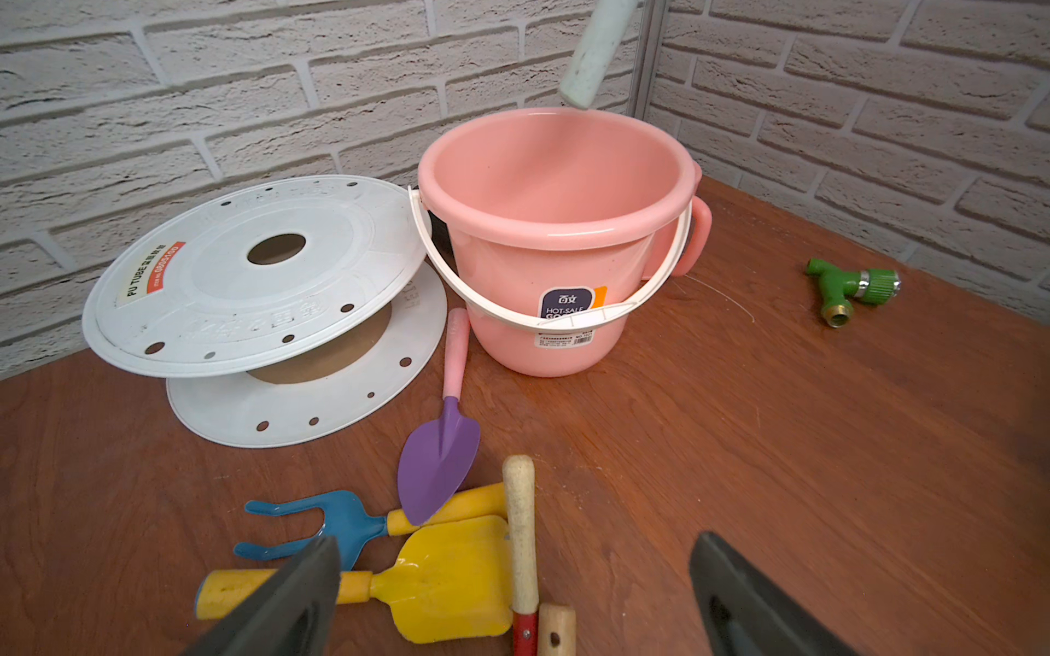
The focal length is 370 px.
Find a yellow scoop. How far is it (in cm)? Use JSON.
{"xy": [443, 589], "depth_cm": 25.3}
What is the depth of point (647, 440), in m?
0.330
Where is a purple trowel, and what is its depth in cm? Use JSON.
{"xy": [439, 452], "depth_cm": 31.7}
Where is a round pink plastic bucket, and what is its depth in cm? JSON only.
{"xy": [559, 192], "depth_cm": 39.1}
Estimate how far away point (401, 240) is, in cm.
35.9
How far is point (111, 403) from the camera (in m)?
0.366
